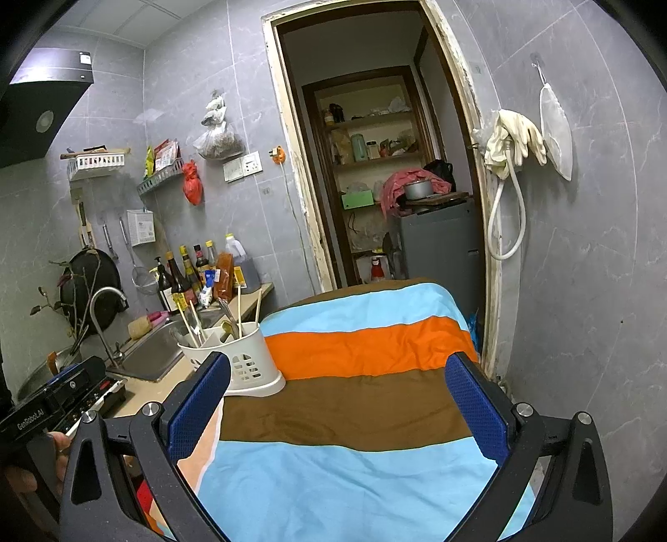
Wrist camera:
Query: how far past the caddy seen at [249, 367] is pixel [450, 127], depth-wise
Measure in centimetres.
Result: 98.7 cm.
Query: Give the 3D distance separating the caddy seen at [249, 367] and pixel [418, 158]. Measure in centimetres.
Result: 221.0 cm.
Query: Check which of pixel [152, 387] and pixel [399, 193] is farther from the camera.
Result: Pixel [399, 193].
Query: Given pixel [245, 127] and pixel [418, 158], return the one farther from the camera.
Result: Pixel [418, 158].
